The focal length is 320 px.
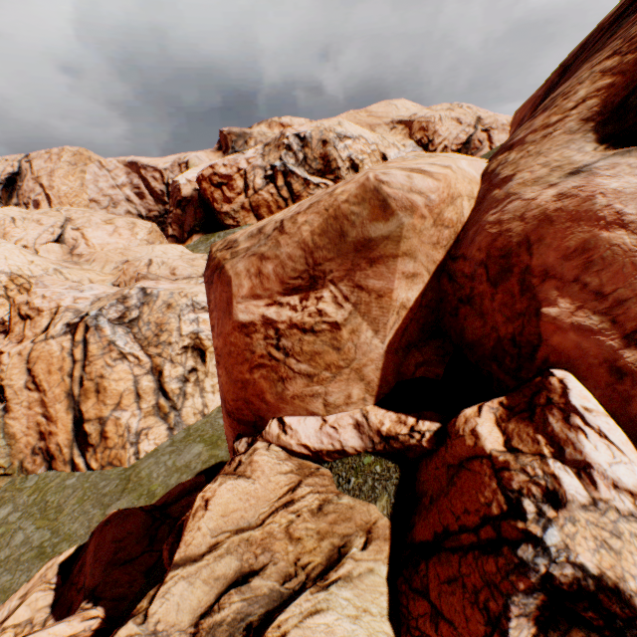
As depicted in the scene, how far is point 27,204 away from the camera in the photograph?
74188mm

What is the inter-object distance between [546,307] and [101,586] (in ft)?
36.8

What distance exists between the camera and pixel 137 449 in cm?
1555

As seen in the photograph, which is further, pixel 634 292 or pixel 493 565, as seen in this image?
pixel 634 292

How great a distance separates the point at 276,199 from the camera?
5428 cm

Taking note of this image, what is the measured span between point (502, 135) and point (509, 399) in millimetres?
79289

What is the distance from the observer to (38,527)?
13.1 meters

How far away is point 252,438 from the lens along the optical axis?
4.02m

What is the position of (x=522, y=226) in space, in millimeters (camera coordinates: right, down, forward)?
(1739, -786, 2721)

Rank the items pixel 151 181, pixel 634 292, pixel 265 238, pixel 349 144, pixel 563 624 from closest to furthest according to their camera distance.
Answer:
1. pixel 563 624
2. pixel 634 292
3. pixel 265 238
4. pixel 349 144
5. pixel 151 181

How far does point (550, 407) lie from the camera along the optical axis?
229 cm

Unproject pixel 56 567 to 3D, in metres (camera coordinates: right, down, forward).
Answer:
(-9.03, 8.58, 10.96)

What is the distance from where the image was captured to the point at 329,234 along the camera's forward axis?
11.1 feet

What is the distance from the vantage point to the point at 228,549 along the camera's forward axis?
9.36 ft

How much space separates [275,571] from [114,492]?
14840mm

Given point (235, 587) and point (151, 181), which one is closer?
point (235, 587)

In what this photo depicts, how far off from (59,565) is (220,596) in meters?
13.3

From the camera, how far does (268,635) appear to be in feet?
7.19

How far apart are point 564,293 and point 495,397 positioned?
1008mm

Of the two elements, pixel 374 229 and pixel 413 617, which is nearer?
pixel 413 617

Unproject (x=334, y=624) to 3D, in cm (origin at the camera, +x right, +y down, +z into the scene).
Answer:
(11, 214, 223)

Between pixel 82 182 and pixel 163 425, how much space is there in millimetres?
82553

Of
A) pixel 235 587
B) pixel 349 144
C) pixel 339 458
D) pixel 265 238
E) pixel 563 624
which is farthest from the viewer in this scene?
pixel 349 144
